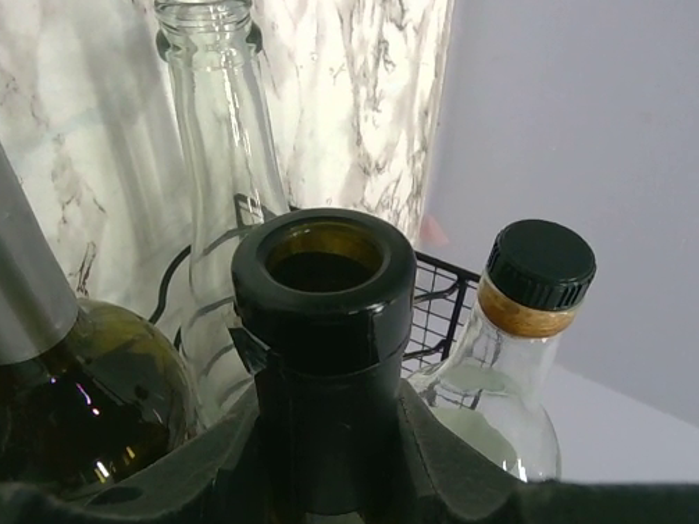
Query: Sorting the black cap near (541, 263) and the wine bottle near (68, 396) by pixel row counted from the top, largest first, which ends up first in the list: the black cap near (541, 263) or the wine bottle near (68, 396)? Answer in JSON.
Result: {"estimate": "the wine bottle"}
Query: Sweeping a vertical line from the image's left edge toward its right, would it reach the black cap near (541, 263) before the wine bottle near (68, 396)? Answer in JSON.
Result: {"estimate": "no"}
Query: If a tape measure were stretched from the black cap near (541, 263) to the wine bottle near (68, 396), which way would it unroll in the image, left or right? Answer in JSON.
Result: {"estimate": "left"}
